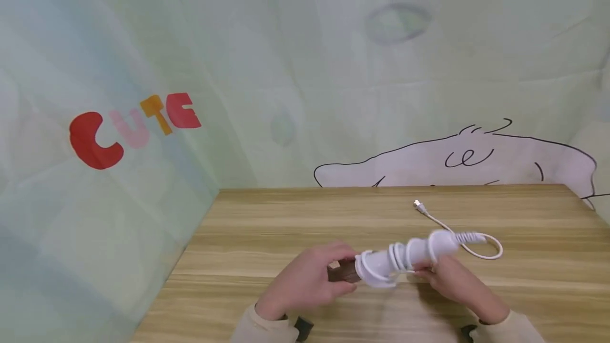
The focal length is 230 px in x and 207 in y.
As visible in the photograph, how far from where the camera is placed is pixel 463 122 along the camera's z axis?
1.785 feet

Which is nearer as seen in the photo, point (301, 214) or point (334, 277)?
point (334, 277)

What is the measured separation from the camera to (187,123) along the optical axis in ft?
1.93

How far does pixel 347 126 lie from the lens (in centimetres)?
56.3

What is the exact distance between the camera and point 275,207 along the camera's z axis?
25.80 inches

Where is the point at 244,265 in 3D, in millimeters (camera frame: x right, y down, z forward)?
(-159, 236, 530)

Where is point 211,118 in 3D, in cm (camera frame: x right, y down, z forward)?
(-25.7, -14.7, 58.0)

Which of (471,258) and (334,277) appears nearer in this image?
(334,277)

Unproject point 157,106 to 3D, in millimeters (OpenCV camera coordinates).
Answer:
(-350, -162, 521)

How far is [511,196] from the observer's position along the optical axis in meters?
0.62

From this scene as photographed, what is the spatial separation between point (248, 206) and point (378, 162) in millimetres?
389

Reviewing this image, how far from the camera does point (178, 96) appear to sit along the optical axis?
1.772 feet

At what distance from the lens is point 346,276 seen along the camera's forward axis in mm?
344

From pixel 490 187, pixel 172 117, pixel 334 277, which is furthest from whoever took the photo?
pixel 490 187

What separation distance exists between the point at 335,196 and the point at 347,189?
44 mm

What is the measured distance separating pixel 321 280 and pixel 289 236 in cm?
28.3

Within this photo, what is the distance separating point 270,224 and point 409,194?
393mm

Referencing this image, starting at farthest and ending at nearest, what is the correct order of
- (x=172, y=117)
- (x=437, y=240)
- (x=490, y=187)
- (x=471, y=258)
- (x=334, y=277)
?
(x=490, y=187), (x=172, y=117), (x=471, y=258), (x=334, y=277), (x=437, y=240)

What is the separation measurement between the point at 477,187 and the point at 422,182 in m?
0.15

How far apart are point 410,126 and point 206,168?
0.55 meters

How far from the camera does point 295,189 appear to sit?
71.1cm

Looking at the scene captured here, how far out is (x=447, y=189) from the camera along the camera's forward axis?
65.9cm
